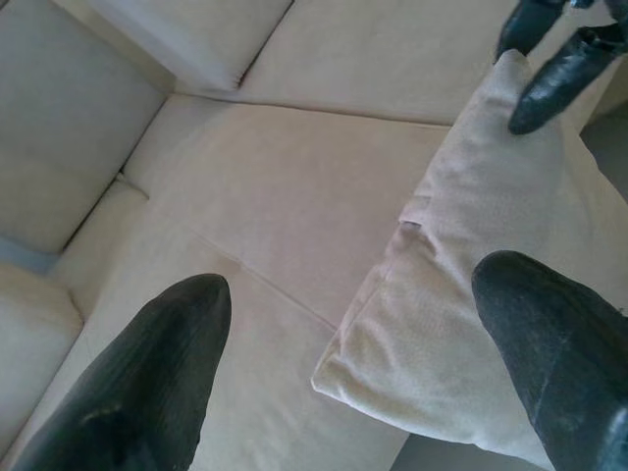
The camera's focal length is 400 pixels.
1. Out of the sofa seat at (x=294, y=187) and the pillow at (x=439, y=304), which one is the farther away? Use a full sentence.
For the sofa seat at (x=294, y=187) versus the pillow at (x=439, y=304), the deeper object is the sofa seat.
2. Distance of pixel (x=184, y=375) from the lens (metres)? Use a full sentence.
Relative to the camera, pixel (x=184, y=375) sits at a depth of 0.072 m.
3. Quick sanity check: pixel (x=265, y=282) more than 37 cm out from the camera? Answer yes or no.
Yes
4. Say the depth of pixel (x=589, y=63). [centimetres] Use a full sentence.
The estimated depth of pixel (x=589, y=63) from the camera is 19.9 cm.
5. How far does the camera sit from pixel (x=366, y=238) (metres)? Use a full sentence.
Pixel (x=366, y=238) appears at a camera distance of 0.470 m.
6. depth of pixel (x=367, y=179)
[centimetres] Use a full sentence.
The distance from the camera to pixel (x=367, y=179) is 51.5 cm.
